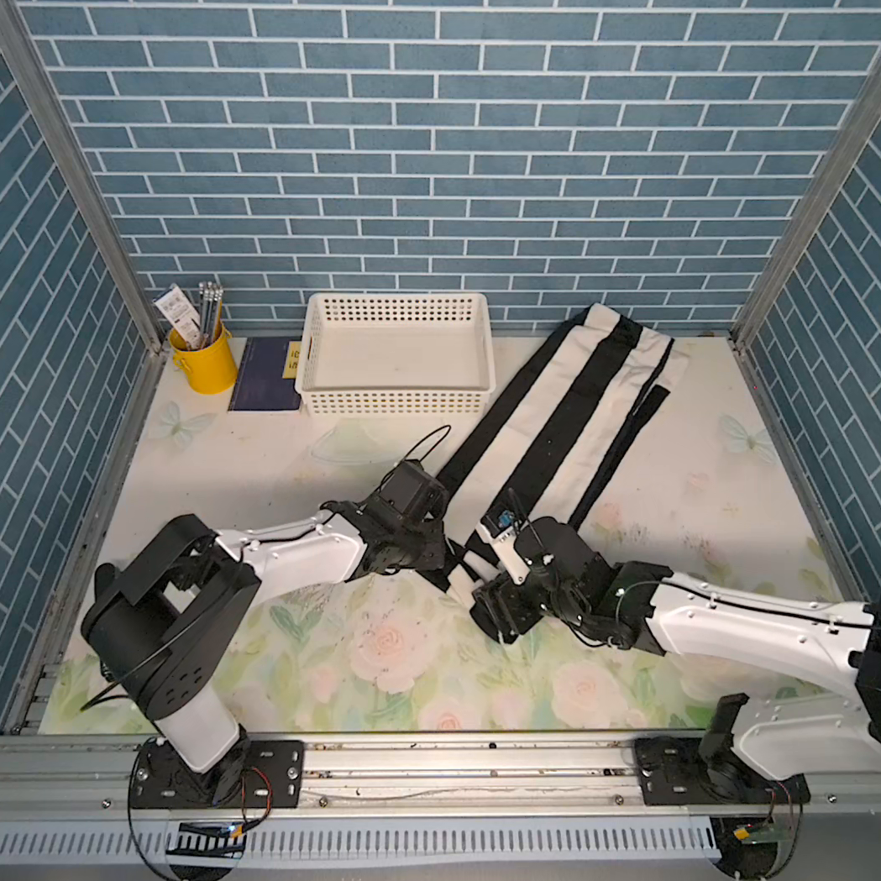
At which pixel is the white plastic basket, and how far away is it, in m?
(358, 353), 1.203 m
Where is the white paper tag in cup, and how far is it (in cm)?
(174, 302), 105.3 cm
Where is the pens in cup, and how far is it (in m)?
(210, 294), 1.044 m
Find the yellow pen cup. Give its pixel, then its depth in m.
(212, 368), 1.084 m
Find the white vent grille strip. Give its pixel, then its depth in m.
(604, 831), 0.717 m
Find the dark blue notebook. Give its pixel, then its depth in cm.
(262, 384), 113.2 cm
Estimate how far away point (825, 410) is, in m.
1.028
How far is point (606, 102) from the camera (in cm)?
91.1
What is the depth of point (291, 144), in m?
0.961
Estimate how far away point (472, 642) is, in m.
0.851
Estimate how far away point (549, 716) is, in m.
0.800
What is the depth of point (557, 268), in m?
1.144
